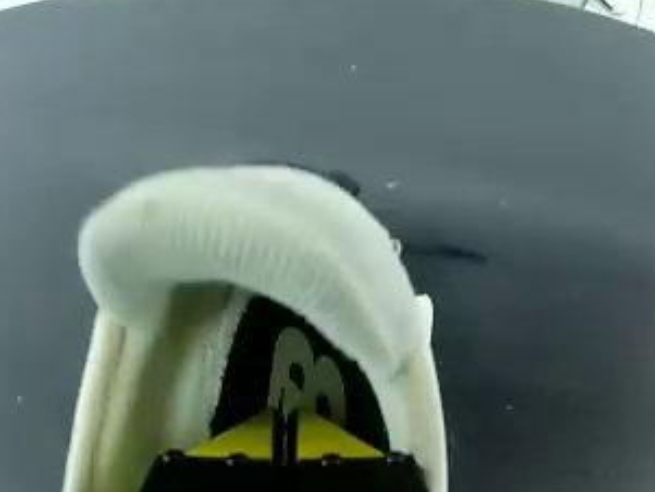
Check which of the dark insole at (303, 375) and the surface at (482, 268) is farther from the camera. The surface at (482, 268)
What's the z-distance of the surface at (236, 57) from the camera (mm)? About 191 mm
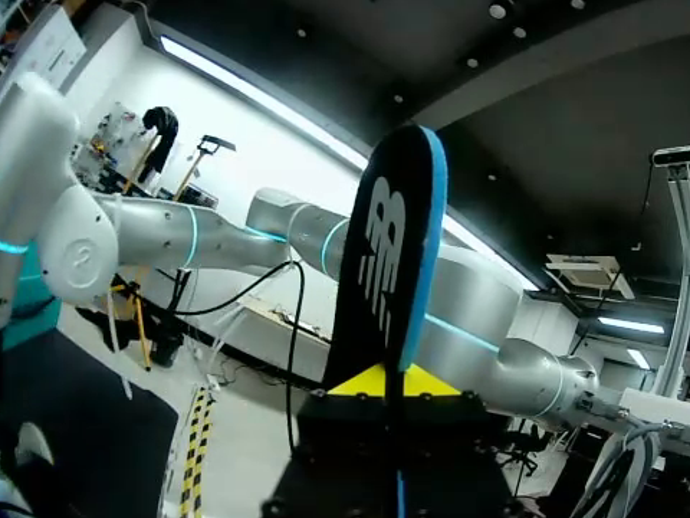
Check which of the surface at (498, 81) and the surface at (521, 101) is farther from the camera. The surface at (521, 101)
What's the z-distance of the surface at (531, 137) from the camera (mm)? About 2302 mm
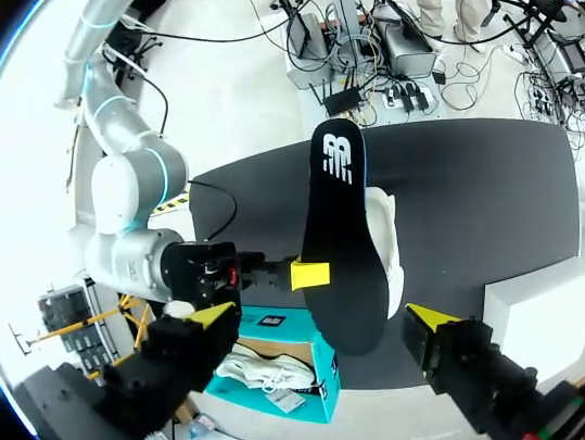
Check which of the surface at (358, 241) and the surface at (302, 123) is farther from the camera. The surface at (302, 123)
What's the z-distance of the insole at (340, 234) from the camera (mm)? About 217 mm
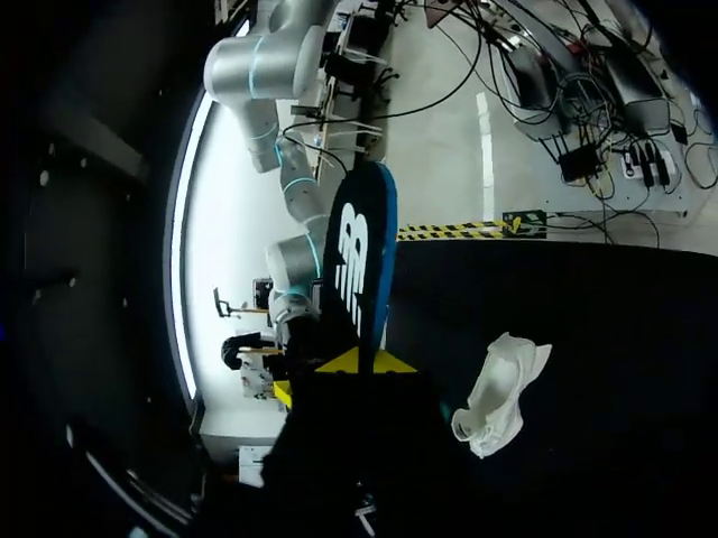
Check which of the surface at (252, 187) and the shoe at (499, 391) is farther from the camera. The surface at (252, 187)
What's the z-distance of the surface at (223, 359) from the camera (mm)? About 2081 mm
